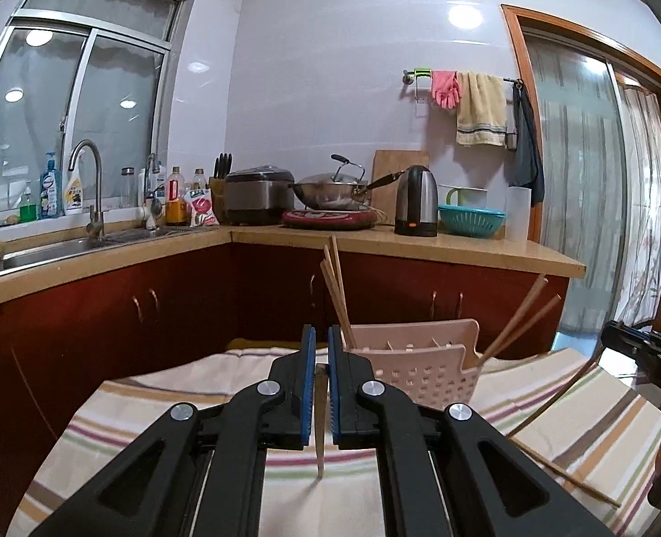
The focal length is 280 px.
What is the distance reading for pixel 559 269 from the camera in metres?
0.549

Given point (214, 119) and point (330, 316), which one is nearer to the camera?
point (330, 316)

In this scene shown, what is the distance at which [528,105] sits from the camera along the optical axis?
826 mm

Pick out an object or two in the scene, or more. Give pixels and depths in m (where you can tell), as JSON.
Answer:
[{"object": "wooden chopstick", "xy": [320, 429]}, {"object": "teal colander", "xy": [470, 220], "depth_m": 0.886}, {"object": "pink perforated utensil basket", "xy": [417, 362], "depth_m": 0.273}, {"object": "glass door", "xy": [592, 191]}, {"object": "wooden counter", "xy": [411, 245], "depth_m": 0.699}, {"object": "sink tap", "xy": [99, 186], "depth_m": 0.745}]

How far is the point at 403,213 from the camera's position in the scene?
848 mm

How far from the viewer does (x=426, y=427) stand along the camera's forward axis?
6.6cm

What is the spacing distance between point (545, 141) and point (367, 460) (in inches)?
66.03

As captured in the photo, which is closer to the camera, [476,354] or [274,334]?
[476,354]

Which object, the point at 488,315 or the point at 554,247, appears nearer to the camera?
the point at 488,315

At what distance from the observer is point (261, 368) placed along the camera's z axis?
479 mm

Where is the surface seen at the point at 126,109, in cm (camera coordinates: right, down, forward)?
(-106.4, -83.4, 98.5)

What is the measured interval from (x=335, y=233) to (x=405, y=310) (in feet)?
1.016

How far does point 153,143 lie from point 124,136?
0.179 meters

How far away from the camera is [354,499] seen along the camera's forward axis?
21.8 cm

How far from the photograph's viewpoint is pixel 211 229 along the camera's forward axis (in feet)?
3.085

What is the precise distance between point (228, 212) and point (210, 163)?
0.625 meters

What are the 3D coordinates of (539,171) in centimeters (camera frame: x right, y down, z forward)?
(86.5, -39.6, 85.6)

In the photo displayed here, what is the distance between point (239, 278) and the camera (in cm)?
94.9
